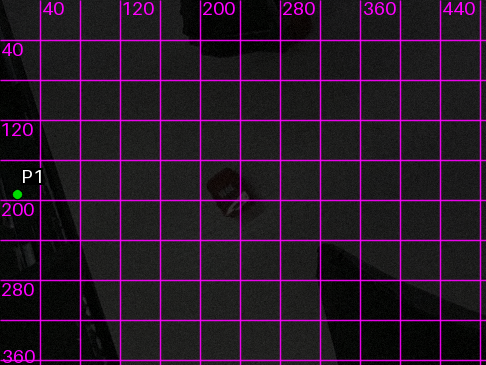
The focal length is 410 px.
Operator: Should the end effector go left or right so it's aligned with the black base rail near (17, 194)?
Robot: The black base rail near (17, 194) lies to the gripper's left.
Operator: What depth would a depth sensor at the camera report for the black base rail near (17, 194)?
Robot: The depth of the black base rail near (17, 194) is 0.482 m.
